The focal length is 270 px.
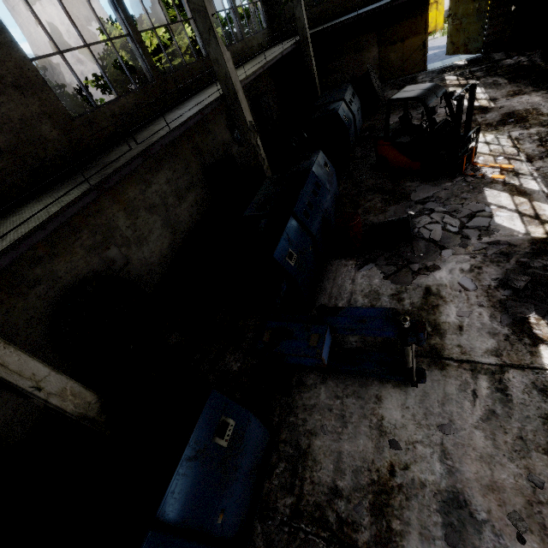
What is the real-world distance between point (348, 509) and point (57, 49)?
11442 mm

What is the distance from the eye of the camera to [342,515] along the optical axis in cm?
383

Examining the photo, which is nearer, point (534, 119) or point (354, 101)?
point (534, 119)

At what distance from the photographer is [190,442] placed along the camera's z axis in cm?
347

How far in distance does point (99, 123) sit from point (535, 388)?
37.0ft

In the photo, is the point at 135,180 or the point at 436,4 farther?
the point at 436,4

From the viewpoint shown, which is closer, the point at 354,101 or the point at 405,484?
the point at 405,484

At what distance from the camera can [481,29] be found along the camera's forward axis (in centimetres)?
1539

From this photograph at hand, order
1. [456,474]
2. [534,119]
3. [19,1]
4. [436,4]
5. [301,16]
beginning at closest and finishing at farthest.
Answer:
[456,474] < [534,119] < [301,16] < [436,4] < [19,1]

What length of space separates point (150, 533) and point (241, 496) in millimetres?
1474

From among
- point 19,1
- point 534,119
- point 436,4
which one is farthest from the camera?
point 19,1

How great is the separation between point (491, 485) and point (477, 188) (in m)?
7.29

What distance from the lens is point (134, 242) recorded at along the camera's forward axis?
28.6 ft

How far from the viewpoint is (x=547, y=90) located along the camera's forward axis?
413 inches

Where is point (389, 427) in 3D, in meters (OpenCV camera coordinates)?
(1.84, 2.46, 4.39)

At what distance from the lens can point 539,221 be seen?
630cm

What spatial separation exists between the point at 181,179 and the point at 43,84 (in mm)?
4513

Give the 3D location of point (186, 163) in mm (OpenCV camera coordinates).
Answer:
(-3446, -4354, 10758)

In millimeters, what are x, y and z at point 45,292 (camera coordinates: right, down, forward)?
(-5459, 440, 6555)

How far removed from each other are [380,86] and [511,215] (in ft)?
38.1

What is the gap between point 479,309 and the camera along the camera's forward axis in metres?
5.28

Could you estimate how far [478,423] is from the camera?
407 cm

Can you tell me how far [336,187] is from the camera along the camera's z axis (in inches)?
368
